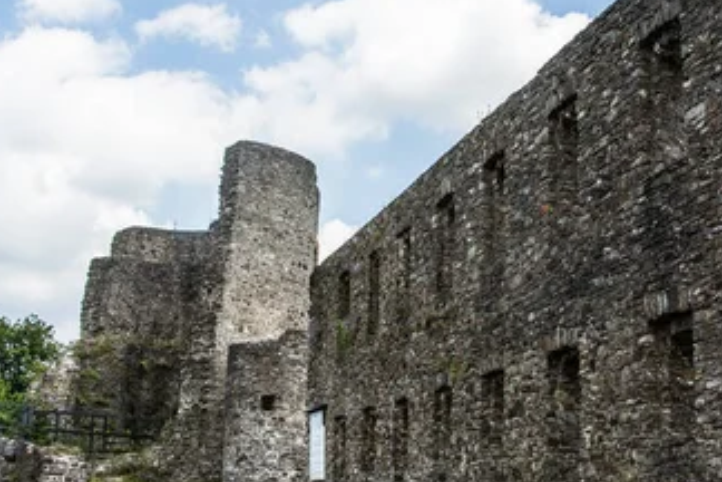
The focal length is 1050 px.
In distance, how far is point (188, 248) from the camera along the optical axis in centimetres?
4284

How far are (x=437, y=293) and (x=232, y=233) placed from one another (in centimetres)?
1859

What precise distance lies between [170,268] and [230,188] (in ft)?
19.2

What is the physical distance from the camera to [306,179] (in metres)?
38.2

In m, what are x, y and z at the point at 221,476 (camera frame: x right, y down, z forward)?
(-3.96, 6.71, 30.12)

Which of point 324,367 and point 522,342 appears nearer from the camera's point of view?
point 522,342

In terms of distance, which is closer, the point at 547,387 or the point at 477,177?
the point at 547,387

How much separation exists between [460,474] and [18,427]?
18031mm

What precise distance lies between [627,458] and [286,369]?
18.9 metres

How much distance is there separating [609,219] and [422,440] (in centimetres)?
709

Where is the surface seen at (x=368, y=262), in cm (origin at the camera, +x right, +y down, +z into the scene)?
(18, 46, 2272)

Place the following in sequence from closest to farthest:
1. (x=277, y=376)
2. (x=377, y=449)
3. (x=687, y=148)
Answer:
(x=687, y=148), (x=377, y=449), (x=277, y=376)

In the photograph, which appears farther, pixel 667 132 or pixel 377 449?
pixel 377 449

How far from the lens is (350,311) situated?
2362 centimetres

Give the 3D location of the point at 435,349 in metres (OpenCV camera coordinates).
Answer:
(1.31, 1.89, 18.30)

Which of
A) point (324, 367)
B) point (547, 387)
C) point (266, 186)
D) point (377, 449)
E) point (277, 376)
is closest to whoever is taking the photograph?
point (547, 387)

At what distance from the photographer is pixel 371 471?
21338 millimetres

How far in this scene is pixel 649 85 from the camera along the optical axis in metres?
12.6

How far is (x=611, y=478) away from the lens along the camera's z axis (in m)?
12.1

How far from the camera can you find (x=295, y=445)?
29496mm

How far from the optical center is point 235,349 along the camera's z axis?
99.4 feet

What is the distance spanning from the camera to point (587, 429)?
1278 cm

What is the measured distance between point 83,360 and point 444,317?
2116 centimetres
